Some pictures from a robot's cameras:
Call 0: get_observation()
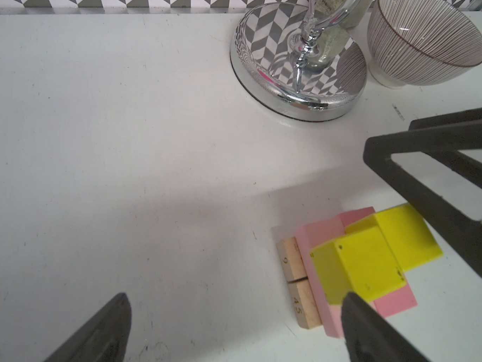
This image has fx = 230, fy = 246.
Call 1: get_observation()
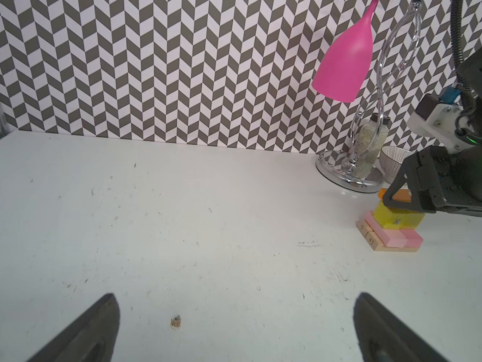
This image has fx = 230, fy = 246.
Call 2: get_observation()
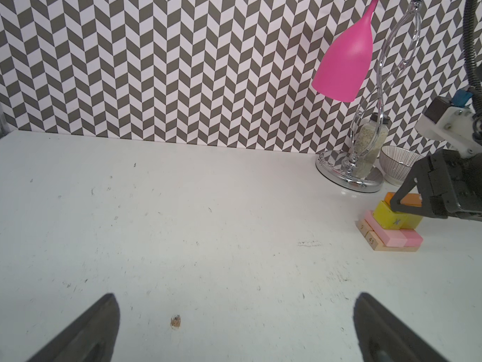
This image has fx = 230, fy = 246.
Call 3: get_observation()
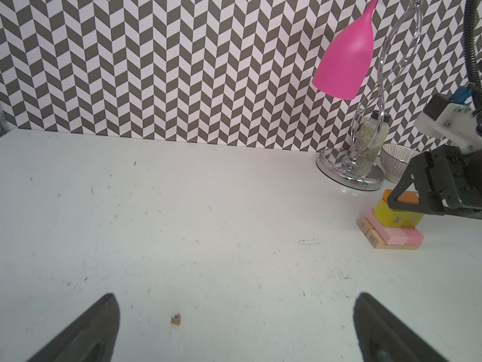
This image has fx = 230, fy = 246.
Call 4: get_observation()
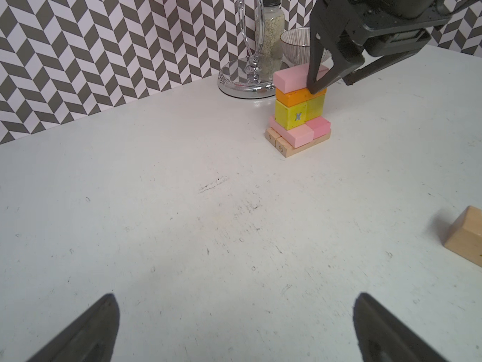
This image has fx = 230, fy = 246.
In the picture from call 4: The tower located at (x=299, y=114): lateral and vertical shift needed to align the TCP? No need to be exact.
right: 91 millimetres and up: 12 millimetres
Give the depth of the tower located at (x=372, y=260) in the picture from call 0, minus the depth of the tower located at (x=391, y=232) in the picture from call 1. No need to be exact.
-239 millimetres
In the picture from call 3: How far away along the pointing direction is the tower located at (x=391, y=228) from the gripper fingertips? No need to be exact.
221 millimetres
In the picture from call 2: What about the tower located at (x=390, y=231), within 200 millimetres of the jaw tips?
no
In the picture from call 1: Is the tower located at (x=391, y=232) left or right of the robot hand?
right
